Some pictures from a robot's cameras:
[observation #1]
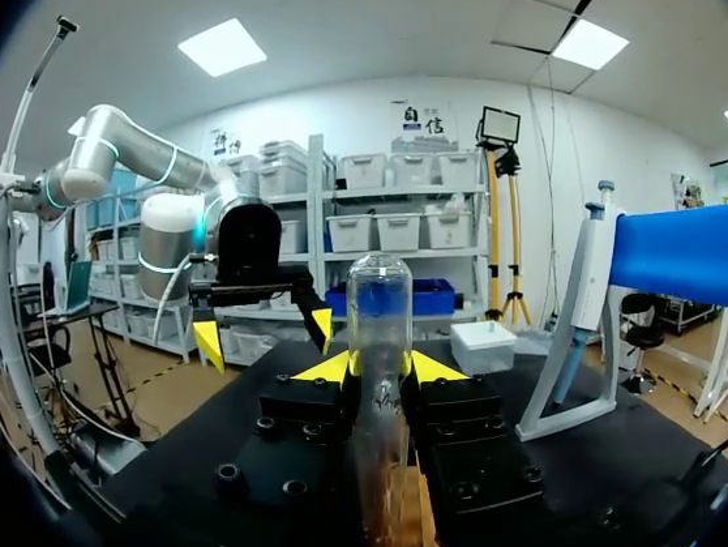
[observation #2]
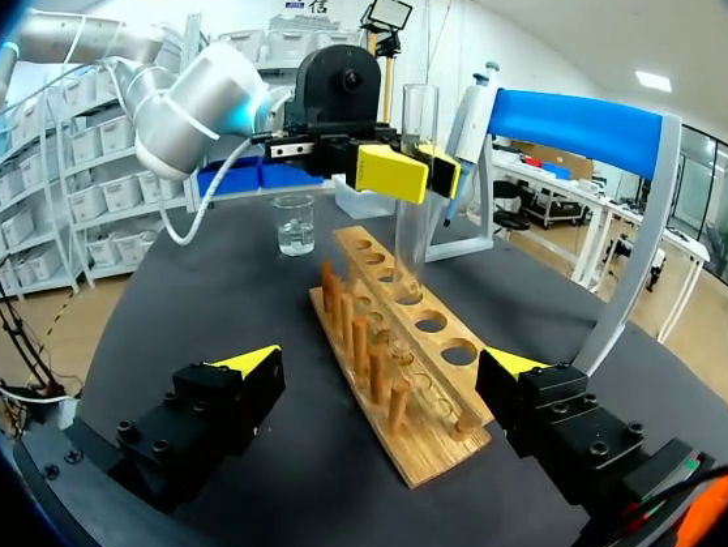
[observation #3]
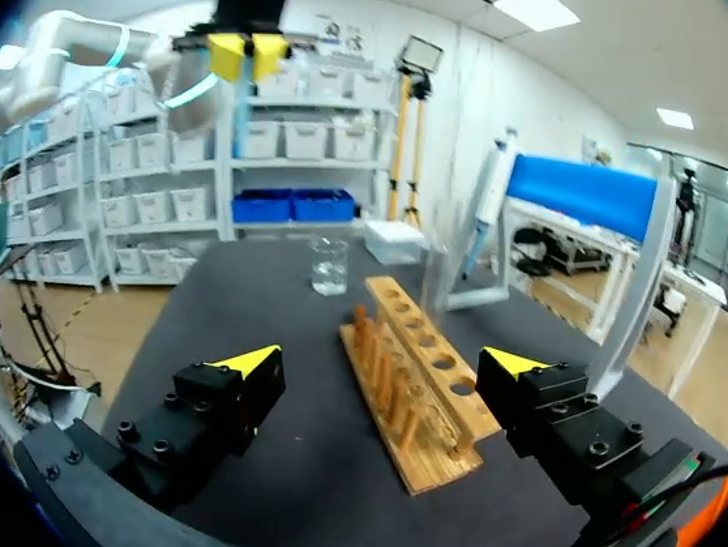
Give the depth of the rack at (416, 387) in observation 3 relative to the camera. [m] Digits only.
0.27
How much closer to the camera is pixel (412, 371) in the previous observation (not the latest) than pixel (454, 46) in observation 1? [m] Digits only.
1.38
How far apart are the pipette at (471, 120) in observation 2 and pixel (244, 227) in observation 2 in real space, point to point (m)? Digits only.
0.46
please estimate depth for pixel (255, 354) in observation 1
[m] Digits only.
1.99
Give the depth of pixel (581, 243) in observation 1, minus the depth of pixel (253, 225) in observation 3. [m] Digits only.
-1.50
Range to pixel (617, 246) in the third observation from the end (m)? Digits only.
0.18
